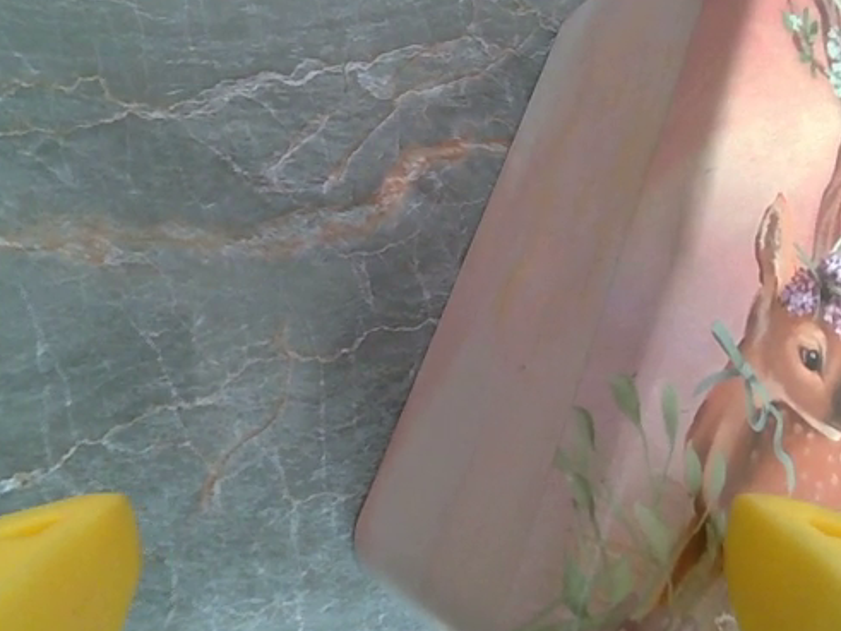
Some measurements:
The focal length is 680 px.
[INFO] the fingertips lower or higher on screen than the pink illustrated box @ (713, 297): lower
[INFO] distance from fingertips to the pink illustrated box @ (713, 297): 2in
